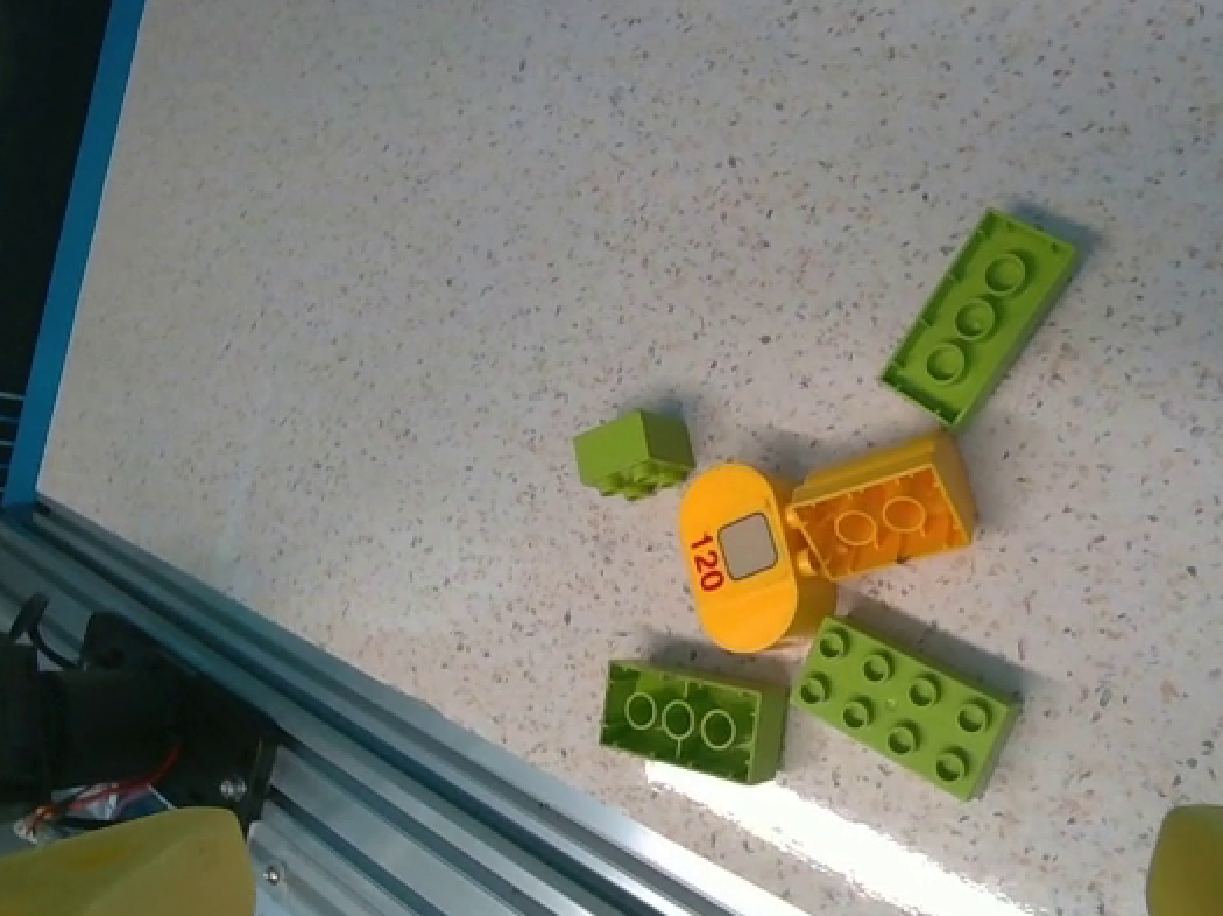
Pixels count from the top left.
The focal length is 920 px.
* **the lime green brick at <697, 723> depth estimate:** 12.4 in.
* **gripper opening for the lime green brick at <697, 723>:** 1.2 in.
